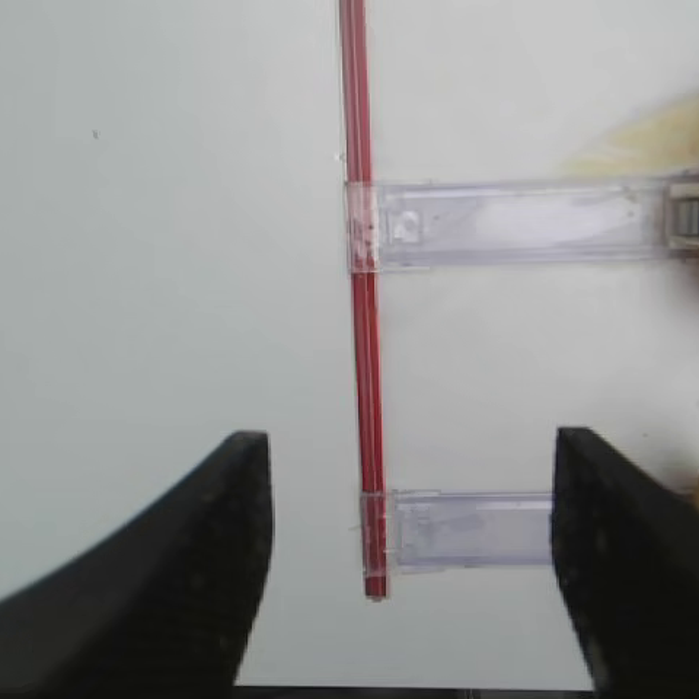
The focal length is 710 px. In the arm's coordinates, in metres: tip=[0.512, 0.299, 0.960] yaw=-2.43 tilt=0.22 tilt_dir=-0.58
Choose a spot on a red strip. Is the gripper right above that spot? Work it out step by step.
Red strip: pixel (372, 444)
Spot straight below the gripper: (434, 309)
Gap right in the image ≈ -0.028 m
Gap up in the image ≈ -0.063 m
Image right, in the arm's axes = (cos(yaw), sin(yaw)) = (cos(-2.43), sin(-2.43)) = (-0.757, -0.653)
Image up, in the arm's axes = (-sin(yaw), cos(yaw)) = (0.653, -0.757)
Move = gap right × image right + gap up × image up = -0.028 × (-0.757, -0.653) + (-0.063) × (0.653, -0.757) = (-0.020, 0.066) m
New position = tip + move = (0.512, 0.299) + (-0.020, 0.066) = (0.492, 0.365) m
Length of the move = √((-0.020)² + 0.066²) = 0.069 m
Lined up (within 0.02 m)? 0.069 ≥ 0.02, so no
